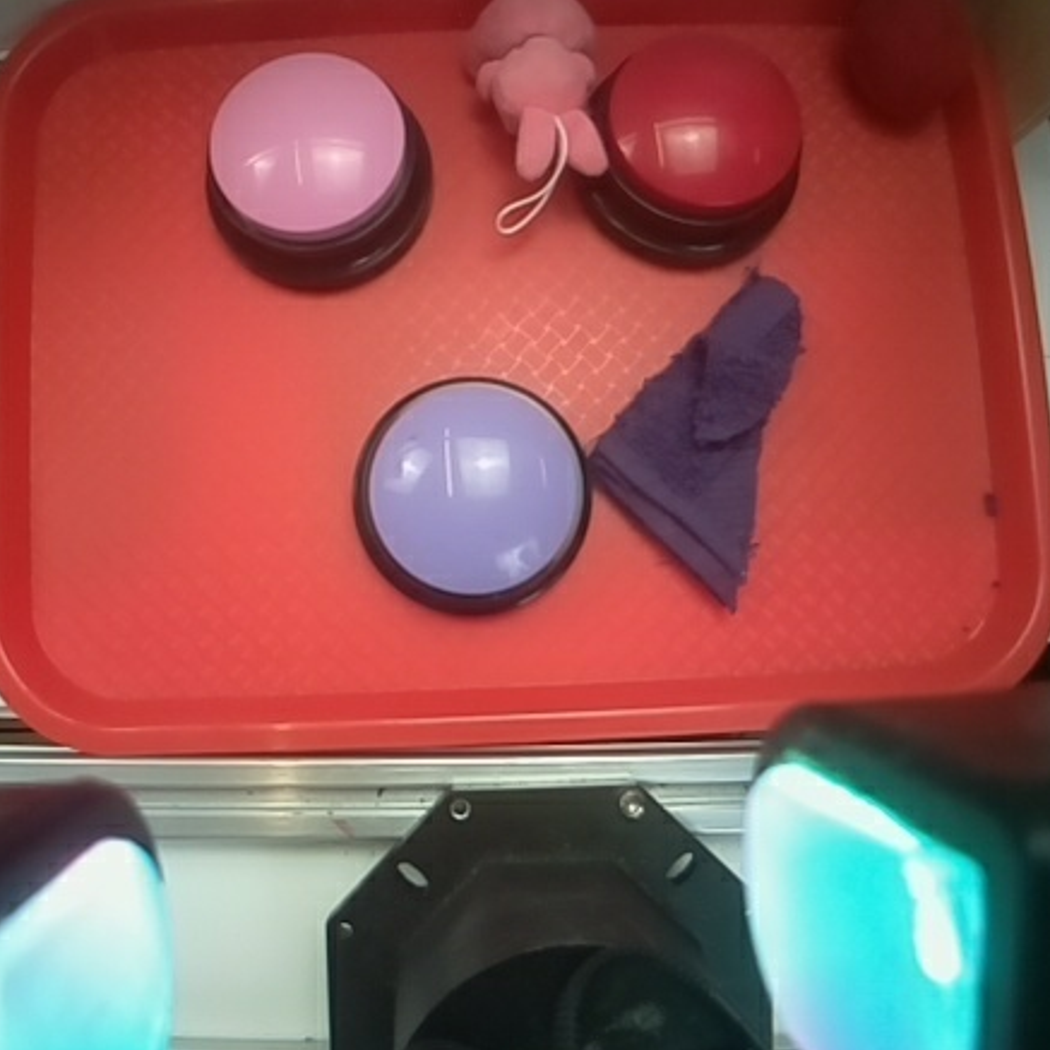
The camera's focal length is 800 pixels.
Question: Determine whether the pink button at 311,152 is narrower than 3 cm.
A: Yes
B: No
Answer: B: No

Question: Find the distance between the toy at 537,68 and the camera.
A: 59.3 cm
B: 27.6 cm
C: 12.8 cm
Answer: B: 27.6 cm

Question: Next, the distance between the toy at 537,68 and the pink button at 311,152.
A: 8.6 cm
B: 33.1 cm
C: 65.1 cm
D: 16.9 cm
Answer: A: 8.6 cm

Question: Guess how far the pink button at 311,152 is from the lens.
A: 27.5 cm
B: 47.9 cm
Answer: A: 27.5 cm

